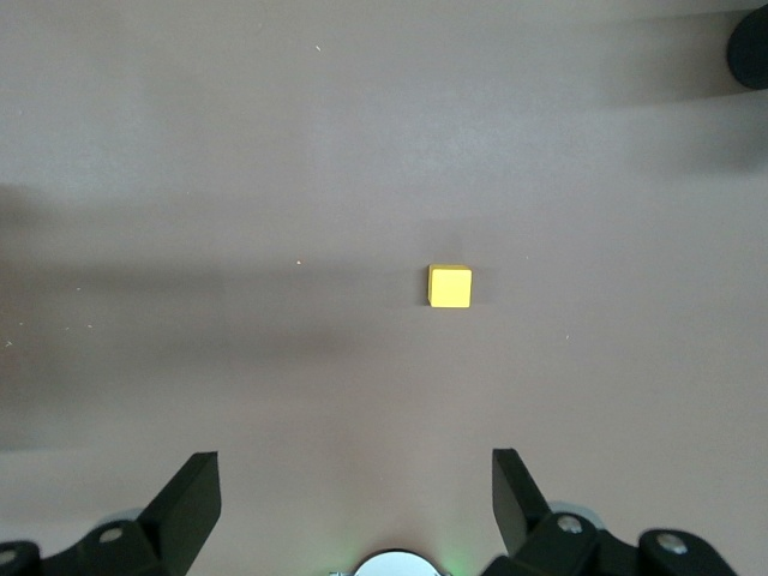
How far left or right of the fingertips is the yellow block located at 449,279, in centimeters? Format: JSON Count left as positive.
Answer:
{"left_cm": -9.4}
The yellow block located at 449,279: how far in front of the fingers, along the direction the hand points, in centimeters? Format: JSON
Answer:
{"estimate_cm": 43.3}
